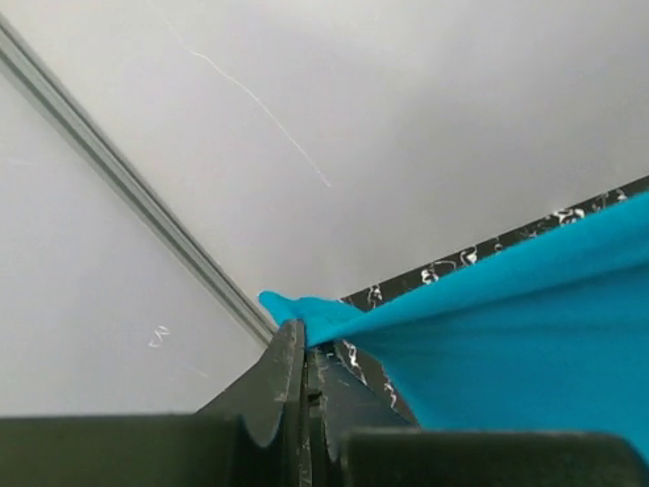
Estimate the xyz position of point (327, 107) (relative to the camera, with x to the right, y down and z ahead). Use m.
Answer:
(0.003, -0.173, 0.666)

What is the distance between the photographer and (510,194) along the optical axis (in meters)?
0.801

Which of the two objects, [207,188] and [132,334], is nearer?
[132,334]

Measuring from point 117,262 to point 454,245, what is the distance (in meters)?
0.530

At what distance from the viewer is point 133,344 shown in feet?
1.850

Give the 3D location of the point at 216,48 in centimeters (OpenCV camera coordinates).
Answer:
(-12.5, -22.5, 60.0)

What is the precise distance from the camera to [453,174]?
76.2cm

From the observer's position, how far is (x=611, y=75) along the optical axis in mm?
689

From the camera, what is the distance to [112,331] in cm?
54.0

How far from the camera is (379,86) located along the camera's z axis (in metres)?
0.656

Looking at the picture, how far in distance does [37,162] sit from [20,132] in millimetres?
34

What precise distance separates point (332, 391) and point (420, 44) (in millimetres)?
609

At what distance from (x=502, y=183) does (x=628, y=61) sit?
22.0cm

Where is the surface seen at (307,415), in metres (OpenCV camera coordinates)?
(-0.003, 0.029, 0.084)

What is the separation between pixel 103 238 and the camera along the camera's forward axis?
1.940 ft

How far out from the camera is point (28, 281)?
0.459 meters

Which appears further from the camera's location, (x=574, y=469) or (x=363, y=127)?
(x=363, y=127)

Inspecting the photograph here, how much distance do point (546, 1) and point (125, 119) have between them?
52.3 cm

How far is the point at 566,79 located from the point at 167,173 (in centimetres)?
54.2

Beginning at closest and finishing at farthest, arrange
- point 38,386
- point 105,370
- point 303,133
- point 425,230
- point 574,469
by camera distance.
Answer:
1. point 574,469
2. point 38,386
3. point 105,370
4. point 303,133
5. point 425,230

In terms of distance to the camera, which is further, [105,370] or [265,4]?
[265,4]

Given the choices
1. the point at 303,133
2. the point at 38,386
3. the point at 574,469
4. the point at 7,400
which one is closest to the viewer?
the point at 574,469

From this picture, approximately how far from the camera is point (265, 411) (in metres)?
0.081
